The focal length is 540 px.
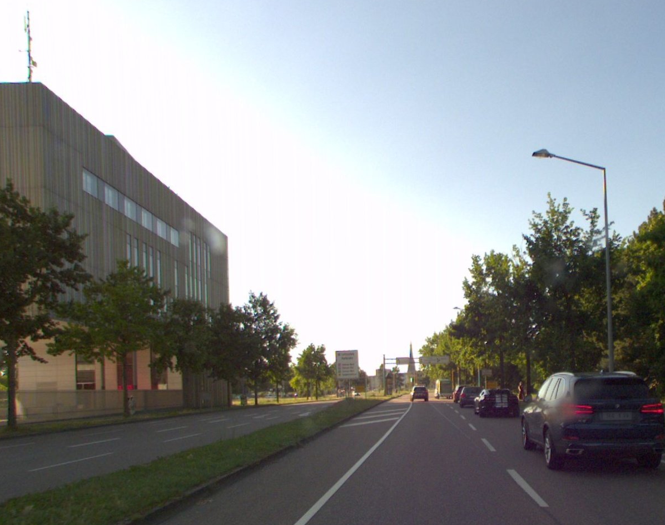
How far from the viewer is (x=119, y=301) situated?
35.4 metres

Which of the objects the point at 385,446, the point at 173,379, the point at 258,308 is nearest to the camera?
the point at 385,446

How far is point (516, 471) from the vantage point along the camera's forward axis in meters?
8.39

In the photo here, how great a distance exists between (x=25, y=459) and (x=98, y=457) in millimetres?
2224

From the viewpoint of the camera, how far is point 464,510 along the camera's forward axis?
586 cm

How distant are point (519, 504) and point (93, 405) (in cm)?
4522

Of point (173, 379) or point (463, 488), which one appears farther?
point (173, 379)

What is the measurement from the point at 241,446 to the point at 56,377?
59.4 metres

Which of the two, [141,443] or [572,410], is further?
[141,443]

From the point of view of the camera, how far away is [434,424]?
1999 cm

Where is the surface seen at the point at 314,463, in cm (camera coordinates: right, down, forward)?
(-35, 395, 1053)

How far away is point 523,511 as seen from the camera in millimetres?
5708

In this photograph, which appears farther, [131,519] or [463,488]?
[463,488]

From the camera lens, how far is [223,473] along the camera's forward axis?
864 cm

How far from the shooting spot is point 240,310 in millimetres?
65764

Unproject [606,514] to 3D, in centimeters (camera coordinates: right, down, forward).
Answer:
(313, 278, 535)

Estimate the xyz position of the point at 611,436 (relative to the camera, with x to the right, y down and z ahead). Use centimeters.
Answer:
(429, 256, 739)

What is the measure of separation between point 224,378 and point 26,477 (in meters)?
52.1

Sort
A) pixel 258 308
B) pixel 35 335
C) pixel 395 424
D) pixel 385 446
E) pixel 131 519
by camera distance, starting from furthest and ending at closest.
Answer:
pixel 258 308 → pixel 35 335 → pixel 395 424 → pixel 385 446 → pixel 131 519

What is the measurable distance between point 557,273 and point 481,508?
19.1 meters

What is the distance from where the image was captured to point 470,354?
51057 mm

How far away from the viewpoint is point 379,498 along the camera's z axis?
674 cm

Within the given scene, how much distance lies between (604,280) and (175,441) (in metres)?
17.5
